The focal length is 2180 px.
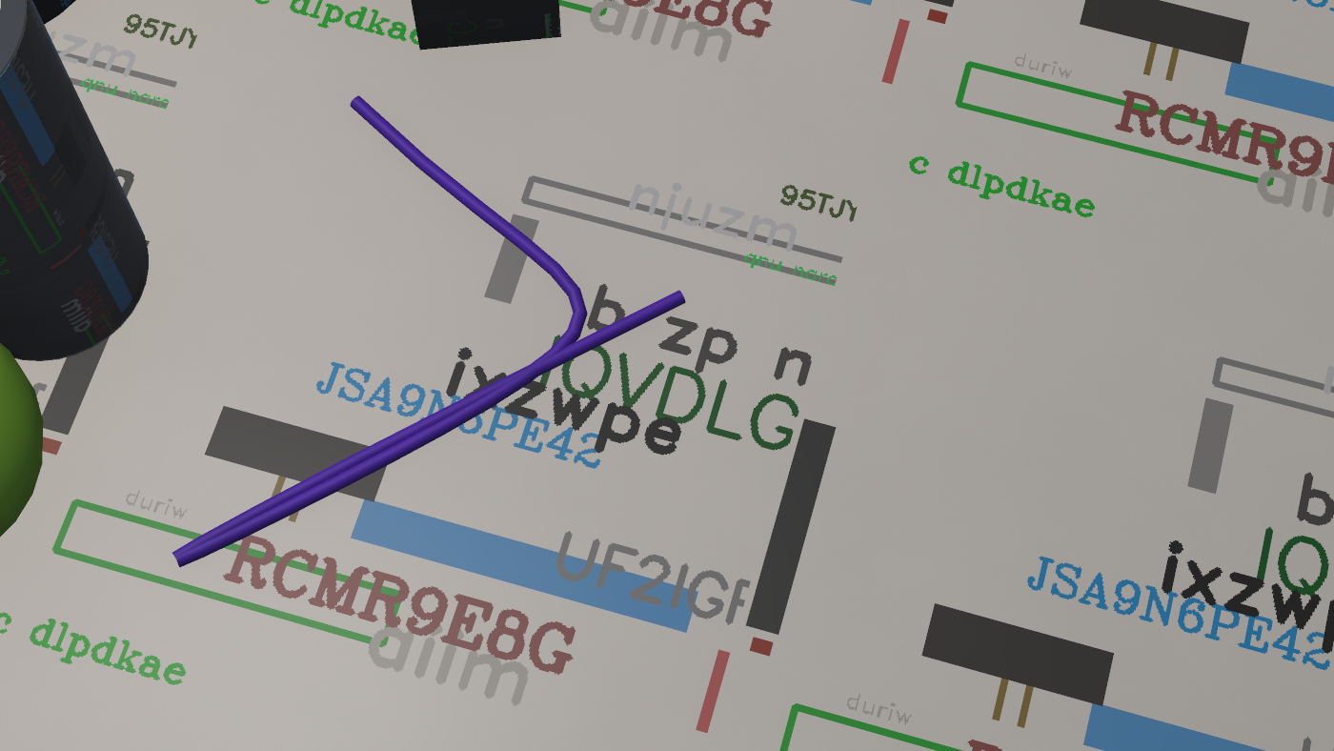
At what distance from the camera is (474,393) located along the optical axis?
0.568m

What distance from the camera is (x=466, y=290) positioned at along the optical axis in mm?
583

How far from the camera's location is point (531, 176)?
596 millimetres

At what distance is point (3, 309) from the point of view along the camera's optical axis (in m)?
0.539

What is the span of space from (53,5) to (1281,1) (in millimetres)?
345

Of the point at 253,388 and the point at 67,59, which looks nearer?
the point at 253,388

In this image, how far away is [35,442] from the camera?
1.740ft

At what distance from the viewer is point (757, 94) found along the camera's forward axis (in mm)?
607

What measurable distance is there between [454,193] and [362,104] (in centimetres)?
3.8

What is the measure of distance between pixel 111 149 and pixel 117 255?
0.058 meters

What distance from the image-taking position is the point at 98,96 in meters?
0.604

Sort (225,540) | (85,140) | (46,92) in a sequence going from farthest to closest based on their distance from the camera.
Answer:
(225,540) → (85,140) → (46,92)

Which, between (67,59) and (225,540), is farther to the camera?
(67,59)

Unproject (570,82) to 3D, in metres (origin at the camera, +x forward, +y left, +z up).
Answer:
(0.608, 0.027, 0.082)

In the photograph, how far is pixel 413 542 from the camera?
0.556 metres

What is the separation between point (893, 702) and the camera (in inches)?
21.32

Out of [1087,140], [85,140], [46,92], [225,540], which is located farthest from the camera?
[1087,140]

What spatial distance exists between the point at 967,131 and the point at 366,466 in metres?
0.190

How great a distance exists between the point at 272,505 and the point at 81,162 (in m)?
0.101

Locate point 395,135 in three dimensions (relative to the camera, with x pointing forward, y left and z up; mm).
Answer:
(596, 74, 66)

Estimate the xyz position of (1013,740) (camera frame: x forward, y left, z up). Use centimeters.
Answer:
(53.8, -8.6, -9.0)

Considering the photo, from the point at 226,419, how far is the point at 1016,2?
9.83 inches
